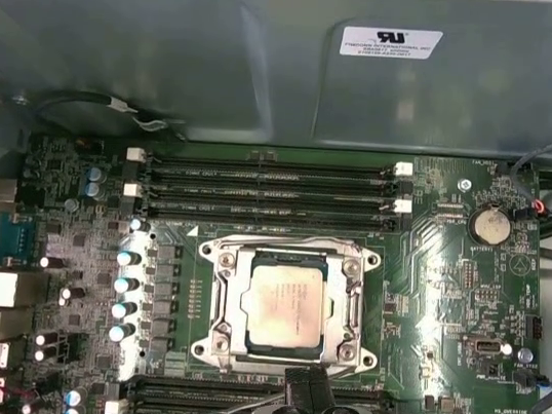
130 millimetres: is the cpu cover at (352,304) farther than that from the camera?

yes

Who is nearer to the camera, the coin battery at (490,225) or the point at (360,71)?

the point at (360,71)

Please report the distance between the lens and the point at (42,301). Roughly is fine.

~227 millimetres

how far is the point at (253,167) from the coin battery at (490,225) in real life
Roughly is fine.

~138 millimetres

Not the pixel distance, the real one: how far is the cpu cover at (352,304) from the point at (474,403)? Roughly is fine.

~87 millimetres

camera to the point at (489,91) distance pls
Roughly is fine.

~159 millimetres

